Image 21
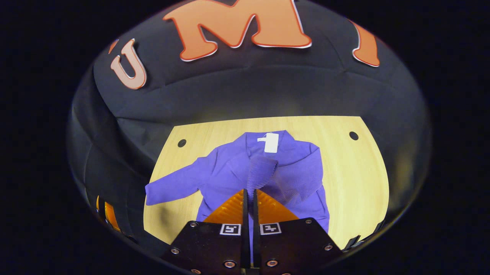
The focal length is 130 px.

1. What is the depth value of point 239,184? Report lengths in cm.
About 36.3 cm.
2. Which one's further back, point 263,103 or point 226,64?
Point 263,103.
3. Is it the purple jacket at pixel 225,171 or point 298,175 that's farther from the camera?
The purple jacket at pixel 225,171.
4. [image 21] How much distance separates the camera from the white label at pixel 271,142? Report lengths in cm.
About 45.3 cm.
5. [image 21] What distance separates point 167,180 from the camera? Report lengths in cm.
About 41.4 cm.
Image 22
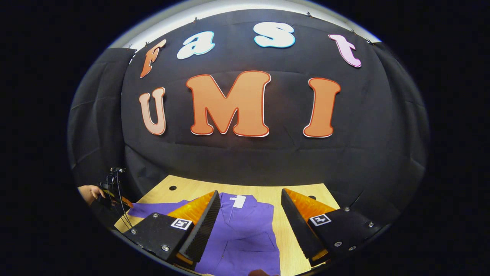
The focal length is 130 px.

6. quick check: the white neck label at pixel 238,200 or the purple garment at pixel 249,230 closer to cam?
The purple garment.
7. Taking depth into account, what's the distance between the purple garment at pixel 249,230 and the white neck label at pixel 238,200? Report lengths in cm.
About 19.9 cm.
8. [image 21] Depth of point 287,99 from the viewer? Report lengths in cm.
About 41.1 cm.
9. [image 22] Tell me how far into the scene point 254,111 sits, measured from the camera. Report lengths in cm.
About 44.1 cm.
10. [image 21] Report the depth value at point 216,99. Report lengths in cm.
About 42.8 cm.
